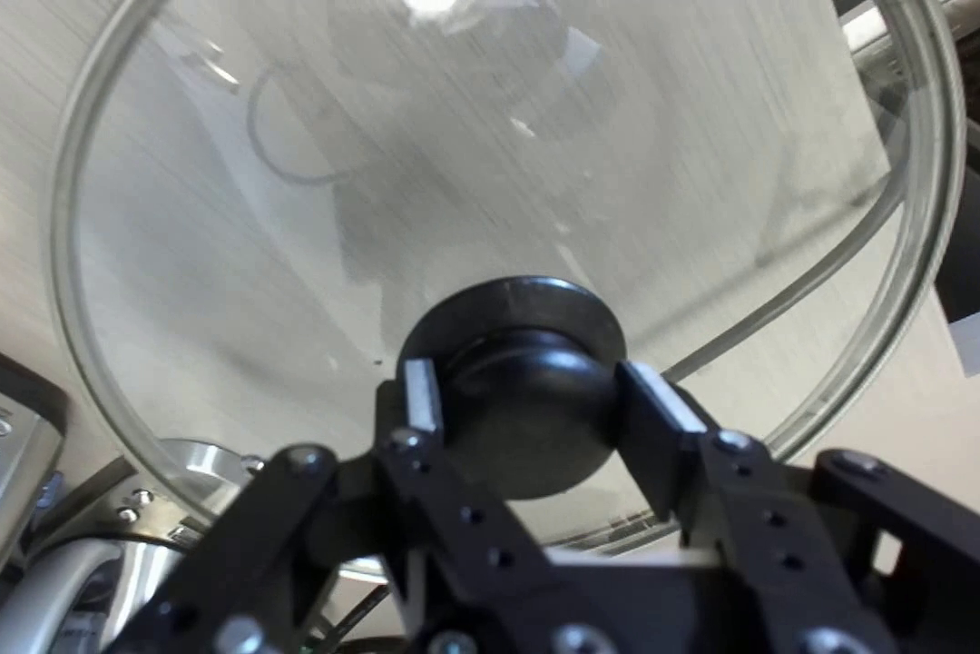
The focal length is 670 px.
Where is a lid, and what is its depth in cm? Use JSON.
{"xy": [338, 157], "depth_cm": 29.6}
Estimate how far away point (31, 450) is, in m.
0.343
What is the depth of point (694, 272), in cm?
33.9
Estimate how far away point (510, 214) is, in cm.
31.6
